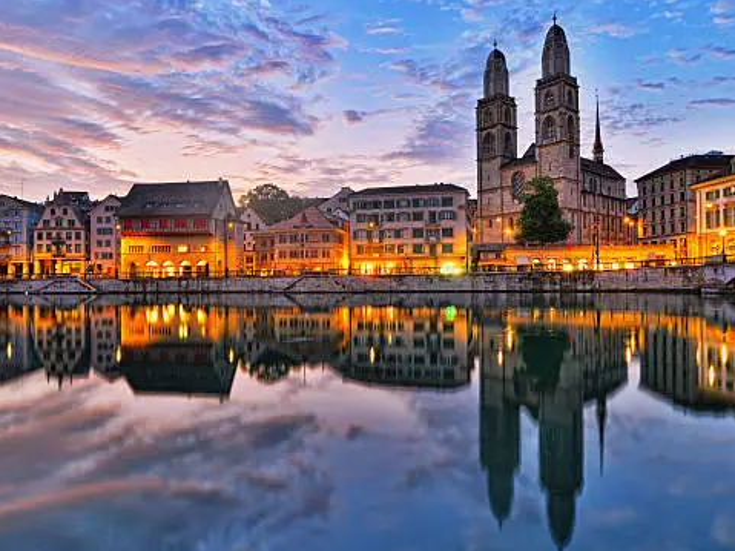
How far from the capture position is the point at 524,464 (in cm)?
880

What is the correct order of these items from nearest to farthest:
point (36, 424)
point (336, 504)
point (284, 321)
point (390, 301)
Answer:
point (336, 504) < point (36, 424) < point (284, 321) < point (390, 301)

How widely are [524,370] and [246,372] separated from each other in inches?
313

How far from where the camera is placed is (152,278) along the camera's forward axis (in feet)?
256

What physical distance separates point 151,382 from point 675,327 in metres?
24.2

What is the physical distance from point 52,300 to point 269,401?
65896 millimetres

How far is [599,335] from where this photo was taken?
25.3 m

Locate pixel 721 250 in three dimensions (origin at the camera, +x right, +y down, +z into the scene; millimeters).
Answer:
(38936, -2702, 66567)

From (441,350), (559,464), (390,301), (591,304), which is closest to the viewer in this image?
(559,464)

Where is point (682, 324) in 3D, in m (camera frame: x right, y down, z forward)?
(15.65, 2.45, 30.12)

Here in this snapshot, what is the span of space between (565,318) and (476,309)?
1173 cm

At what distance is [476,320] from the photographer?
3547 centimetres

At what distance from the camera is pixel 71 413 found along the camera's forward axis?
39.5ft

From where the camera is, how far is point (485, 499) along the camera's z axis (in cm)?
744

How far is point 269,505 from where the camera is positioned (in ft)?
23.3

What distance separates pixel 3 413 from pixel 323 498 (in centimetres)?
845

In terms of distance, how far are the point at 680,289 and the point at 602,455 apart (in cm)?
5823

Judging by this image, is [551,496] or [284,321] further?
[284,321]

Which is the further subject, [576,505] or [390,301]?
[390,301]

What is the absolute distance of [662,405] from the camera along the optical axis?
12.6 m

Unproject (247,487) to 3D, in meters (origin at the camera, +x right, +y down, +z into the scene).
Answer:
(-1.56, 2.76, 7.69)

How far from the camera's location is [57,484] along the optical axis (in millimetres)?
7844

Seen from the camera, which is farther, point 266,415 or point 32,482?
point 266,415
